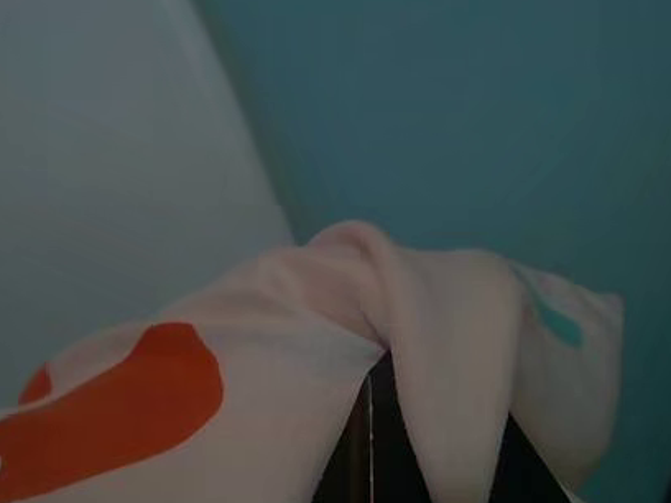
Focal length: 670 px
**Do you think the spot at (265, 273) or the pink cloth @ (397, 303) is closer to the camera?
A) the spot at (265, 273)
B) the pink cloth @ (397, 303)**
B

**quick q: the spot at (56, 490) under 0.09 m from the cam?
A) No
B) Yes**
A

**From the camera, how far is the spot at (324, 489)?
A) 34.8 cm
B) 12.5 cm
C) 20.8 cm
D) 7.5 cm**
D

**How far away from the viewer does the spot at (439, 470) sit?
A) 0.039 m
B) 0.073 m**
B

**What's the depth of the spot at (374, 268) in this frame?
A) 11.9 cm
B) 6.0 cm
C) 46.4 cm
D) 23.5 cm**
A

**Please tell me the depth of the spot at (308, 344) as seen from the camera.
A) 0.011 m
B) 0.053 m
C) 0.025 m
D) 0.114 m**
D

